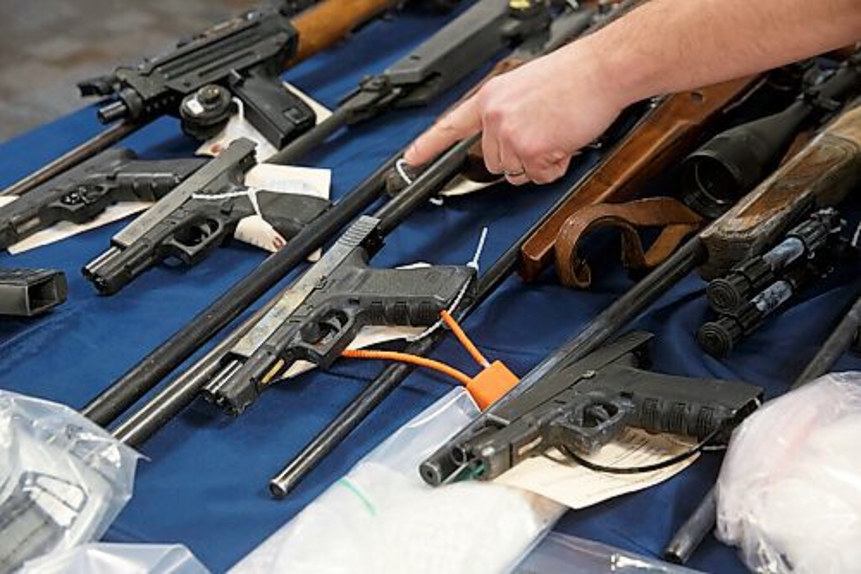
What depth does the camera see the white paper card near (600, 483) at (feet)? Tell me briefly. The depth is 4.0 feet.
